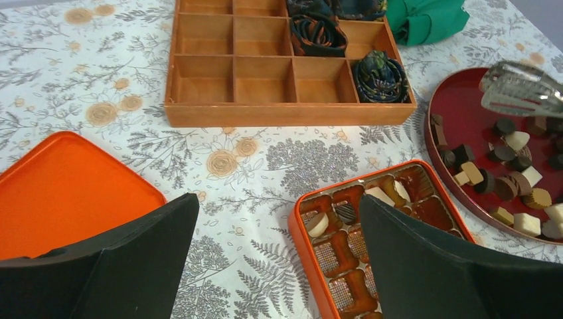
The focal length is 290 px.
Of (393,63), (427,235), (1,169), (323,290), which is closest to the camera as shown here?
(427,235)

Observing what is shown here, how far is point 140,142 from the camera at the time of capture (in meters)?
0.38

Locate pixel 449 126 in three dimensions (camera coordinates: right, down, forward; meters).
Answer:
(0.267, -0.058, 0.453)

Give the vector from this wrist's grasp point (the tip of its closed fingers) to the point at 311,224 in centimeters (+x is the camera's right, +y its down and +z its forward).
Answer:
(3.6, 5.5, 19.4)

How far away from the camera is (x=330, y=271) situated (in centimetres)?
33.3

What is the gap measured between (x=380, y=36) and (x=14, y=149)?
1.828 feet

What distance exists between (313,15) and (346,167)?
234 millimetres

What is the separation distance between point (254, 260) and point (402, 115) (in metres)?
0.29

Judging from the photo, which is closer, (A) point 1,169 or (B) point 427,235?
(B) point 427,235

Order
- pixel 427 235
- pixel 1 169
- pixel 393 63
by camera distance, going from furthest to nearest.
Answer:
pixel 393 63 > pixel 1 169 > pixel 427 235

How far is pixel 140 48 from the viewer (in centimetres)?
44.9

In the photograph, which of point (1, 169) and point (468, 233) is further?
point (1, 169)

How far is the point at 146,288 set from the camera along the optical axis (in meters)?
0.09

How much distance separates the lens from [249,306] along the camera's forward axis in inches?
12.28

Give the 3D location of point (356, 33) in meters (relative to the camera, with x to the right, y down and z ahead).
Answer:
(0.127, -0.221, 0.487)

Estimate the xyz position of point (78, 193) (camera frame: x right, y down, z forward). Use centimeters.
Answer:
(-24.5, 3.7, 33.7)

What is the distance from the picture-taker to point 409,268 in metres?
0.09

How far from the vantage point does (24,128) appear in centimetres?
36.7

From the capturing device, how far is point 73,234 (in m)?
0.32

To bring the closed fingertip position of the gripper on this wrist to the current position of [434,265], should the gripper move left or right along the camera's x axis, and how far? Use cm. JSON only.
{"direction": "right", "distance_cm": 4.3}

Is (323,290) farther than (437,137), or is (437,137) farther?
(437,137)

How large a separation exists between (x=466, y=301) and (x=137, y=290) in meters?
0.09

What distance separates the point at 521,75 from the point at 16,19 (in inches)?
27.30

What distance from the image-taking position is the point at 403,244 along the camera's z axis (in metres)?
0.10

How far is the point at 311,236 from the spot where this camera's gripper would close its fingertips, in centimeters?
19.9

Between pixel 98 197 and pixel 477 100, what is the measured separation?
0.60m

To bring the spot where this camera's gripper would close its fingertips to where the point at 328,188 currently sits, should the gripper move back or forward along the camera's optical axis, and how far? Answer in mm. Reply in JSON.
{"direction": "forward", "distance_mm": 174}
